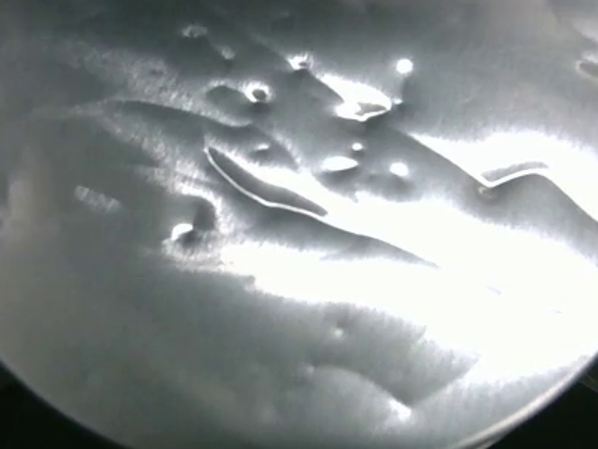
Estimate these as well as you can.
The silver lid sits 0.09 meters from the gripper's fingertips.
